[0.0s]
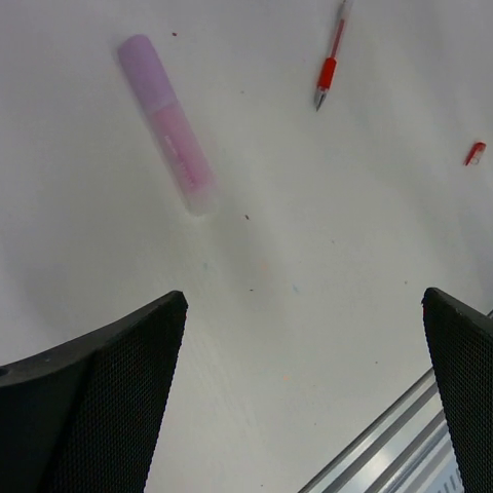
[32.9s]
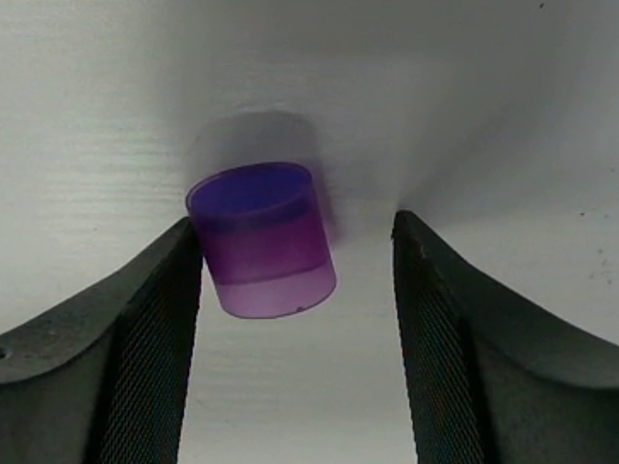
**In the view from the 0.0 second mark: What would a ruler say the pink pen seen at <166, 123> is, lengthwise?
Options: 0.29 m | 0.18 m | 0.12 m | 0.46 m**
0.12 m

